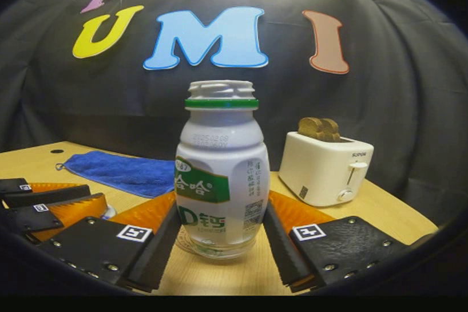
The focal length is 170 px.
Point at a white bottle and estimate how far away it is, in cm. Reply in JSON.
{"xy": [221, 171], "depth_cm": 8.7}
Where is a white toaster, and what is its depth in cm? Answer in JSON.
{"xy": [322, 171], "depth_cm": 25.2}
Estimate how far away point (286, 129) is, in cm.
44.5
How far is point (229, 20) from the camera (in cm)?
39.0
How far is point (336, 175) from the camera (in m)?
0.24
